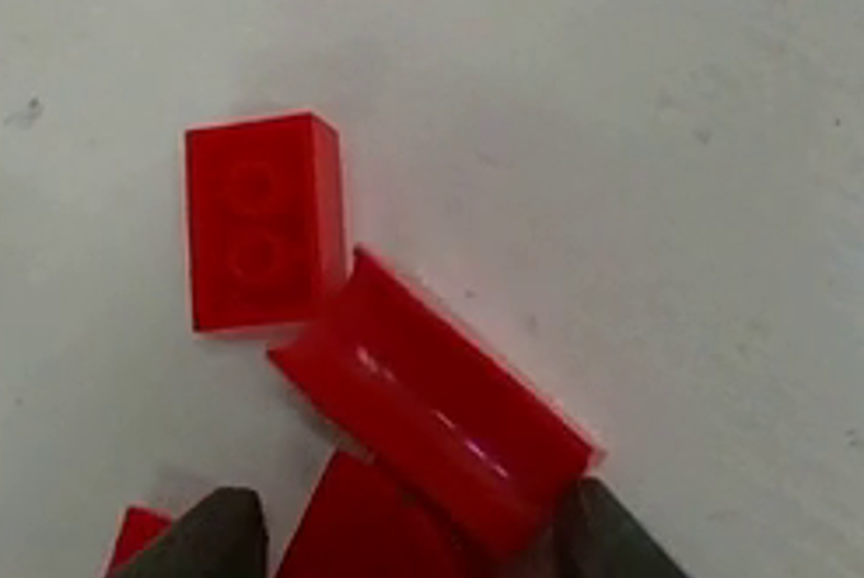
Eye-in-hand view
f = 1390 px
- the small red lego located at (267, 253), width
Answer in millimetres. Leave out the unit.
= 18
